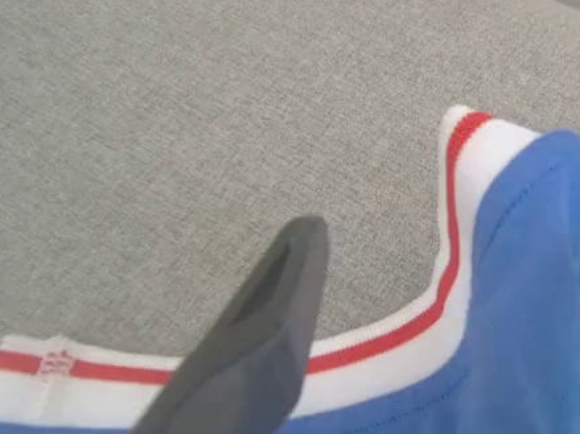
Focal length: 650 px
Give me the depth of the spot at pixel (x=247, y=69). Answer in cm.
20.7 centimeters
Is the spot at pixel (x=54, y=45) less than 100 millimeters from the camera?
No
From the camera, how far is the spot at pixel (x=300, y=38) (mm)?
213 millimeters
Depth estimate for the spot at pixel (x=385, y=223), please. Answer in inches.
6.8 inches
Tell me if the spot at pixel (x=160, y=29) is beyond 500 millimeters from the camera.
No
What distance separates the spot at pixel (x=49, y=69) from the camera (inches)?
8.5 inches
